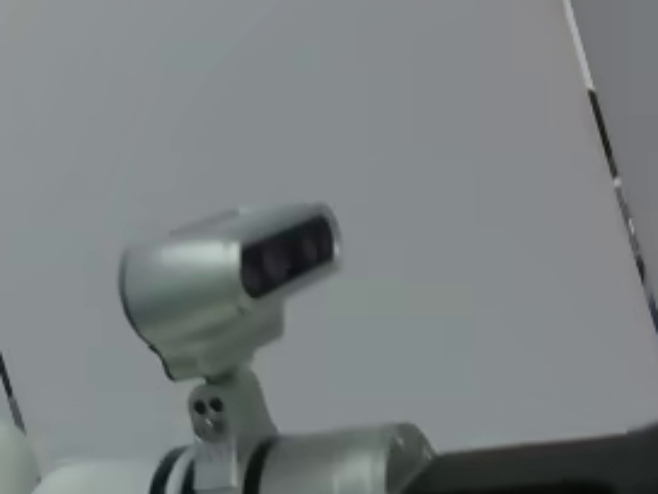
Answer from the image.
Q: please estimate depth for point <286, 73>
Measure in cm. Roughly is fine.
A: 92 cm
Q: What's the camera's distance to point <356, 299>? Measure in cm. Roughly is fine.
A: 92 cm
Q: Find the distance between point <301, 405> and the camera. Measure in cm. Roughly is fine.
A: 91 cm
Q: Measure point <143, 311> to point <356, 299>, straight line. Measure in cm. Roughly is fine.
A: 46 cm
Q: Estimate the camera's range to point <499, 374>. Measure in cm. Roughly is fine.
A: 94 cm
